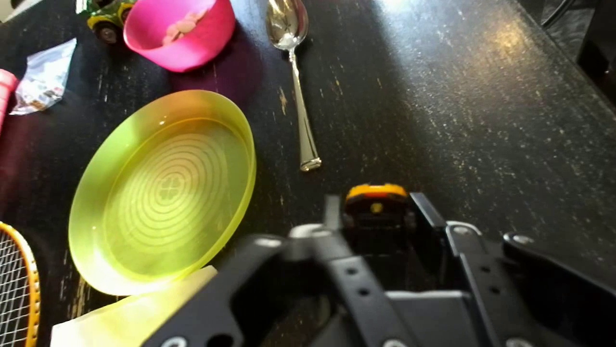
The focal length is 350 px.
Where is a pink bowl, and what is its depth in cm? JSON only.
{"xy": [207, 44], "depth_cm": 35.3}
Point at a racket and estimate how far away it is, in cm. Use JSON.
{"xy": [31, 284], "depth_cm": 31.1}
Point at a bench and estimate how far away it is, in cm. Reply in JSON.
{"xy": [481, 121], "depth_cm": 24.4}
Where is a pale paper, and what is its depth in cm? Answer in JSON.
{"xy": [134, 310], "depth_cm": 26.9}
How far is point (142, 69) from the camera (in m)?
0.418
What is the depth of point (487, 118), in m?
0.243
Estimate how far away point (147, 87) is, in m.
0.400
